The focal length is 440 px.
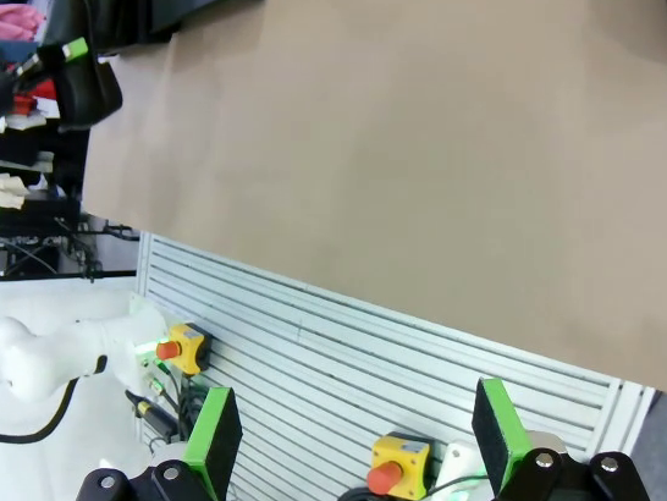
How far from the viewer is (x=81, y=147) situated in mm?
1822

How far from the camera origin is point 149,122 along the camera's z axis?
74.8 centimetres

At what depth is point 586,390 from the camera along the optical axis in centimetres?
46.3

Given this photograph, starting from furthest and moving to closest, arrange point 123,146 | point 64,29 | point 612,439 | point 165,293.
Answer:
point 165,293
point 123,146
point 64,29
point 612,439

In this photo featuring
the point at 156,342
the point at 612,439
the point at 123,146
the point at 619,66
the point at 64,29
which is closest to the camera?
the point at 619,66

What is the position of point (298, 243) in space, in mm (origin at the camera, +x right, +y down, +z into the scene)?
(-43, -8, 542)

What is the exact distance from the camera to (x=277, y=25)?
56.4 centimetres

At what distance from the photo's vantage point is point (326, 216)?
517 millimetres

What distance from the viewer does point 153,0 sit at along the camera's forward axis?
63.8 centimetres

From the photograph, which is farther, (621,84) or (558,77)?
(558,77)

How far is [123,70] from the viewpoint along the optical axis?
32.30 inches

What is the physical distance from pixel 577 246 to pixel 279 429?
0.607 m

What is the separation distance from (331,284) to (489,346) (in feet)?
0.725

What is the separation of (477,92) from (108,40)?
62.6cm

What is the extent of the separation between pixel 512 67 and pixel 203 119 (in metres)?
0.461

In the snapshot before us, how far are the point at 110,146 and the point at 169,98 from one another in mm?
230

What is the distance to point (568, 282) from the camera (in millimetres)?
363

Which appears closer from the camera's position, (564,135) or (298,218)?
(564,135)

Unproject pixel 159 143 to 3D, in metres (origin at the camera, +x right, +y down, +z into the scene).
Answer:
(-0.306, -0.189, 0.725)

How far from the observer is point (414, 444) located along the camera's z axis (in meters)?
0.567

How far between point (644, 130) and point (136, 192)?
787mm

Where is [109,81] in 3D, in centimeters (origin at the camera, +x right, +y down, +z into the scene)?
(-32.5, -24.6, 55.5)
